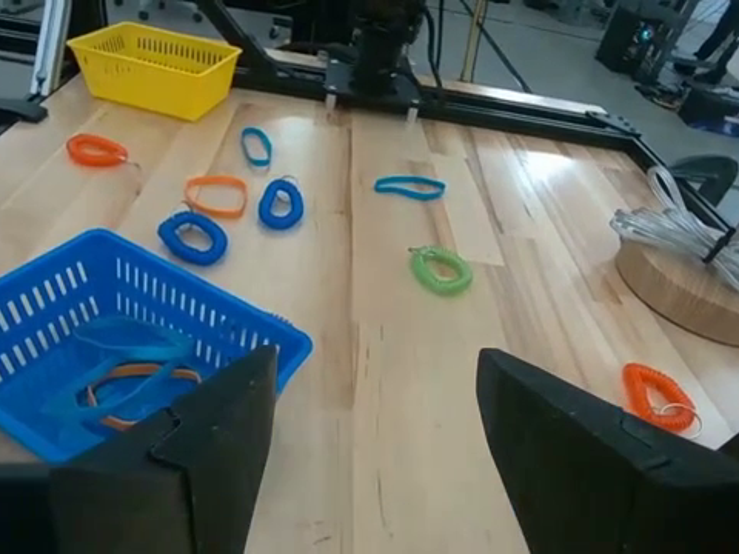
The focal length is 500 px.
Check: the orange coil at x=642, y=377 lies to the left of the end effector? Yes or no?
no

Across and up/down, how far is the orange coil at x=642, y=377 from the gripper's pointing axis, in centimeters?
right by 20.1; down by 13.1

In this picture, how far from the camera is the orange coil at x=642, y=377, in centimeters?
34.7

